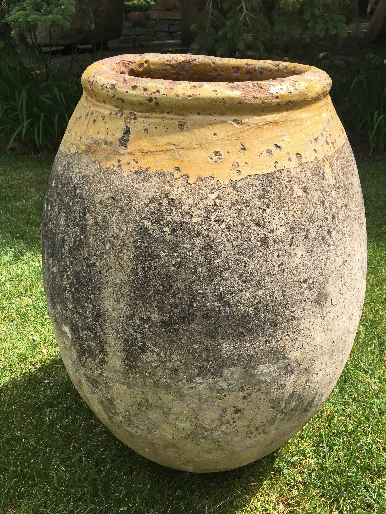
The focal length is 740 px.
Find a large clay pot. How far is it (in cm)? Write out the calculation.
Location: (205, 254)
Opposite edges: (202, 57), (205, 470)
Size in pixels = sqrt((205 - 202)^2 + (470 - 57)^2) = 413 px
Physical size: about 76.3 cm
Distance from the camera = focal length * physical size / size in pixels = 740 * 76.3 / 413 = 136.7 cm
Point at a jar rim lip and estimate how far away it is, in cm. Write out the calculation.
Location: (199, 86)
Opposite edges: (82, 75), (329, 84)
Size in pixels = sqrt((329 - 82)^2 + (84 - 75)^2) = 247 px
Physical size: about 47.2 cm
Distance from the camera = focal length * physical size / size in pixels = 740 * 47.2 / 247 = 141.4 cm
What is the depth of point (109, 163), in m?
1.37
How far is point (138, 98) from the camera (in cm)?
132.6
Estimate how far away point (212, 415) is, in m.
1.42
